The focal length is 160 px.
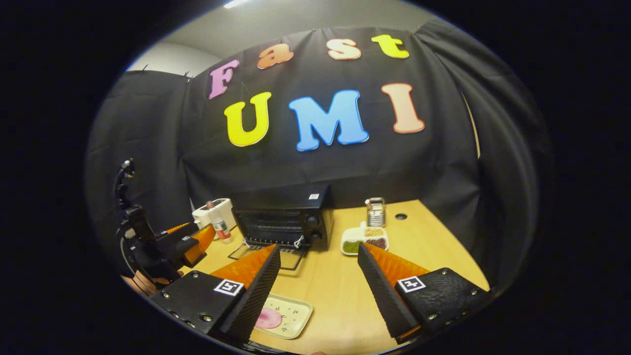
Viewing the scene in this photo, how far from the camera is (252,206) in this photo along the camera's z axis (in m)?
0.485

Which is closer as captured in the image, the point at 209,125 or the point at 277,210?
the point at 277,210

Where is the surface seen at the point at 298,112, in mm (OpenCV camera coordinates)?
(-88, -368, 681)

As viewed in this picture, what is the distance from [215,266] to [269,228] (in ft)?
0.911

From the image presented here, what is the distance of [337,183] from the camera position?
0.736m

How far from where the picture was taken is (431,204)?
669 mm

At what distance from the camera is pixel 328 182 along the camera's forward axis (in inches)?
29.27

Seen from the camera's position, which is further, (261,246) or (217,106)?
(217,106)

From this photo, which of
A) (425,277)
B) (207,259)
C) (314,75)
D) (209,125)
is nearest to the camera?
(425,277)

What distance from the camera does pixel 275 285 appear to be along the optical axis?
0.330m

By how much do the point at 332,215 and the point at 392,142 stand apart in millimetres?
454

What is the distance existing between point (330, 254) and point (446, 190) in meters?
0.695

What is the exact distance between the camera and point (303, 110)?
26.57 inches

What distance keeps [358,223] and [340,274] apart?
0.292 metres

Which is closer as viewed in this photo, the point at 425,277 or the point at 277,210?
the point at 425,277

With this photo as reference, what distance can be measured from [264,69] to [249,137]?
0.488m

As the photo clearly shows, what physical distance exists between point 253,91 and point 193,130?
0.548 meters

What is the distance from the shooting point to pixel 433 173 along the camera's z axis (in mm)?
639

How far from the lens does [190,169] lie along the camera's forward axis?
854 mm

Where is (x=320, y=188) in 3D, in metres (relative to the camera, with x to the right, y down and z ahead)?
(0.011, 0.031, 0.579)

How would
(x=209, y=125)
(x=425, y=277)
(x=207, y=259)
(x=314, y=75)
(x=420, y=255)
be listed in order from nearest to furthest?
(x=425, y=277)
(x=420, y=255)
(x=207, y=259)
(x=314, y=75)
(x=209, y=125)

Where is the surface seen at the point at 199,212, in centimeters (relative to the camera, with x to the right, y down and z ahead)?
(-52.8, 16.0, 55.1)

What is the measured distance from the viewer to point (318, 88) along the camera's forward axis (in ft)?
2.103
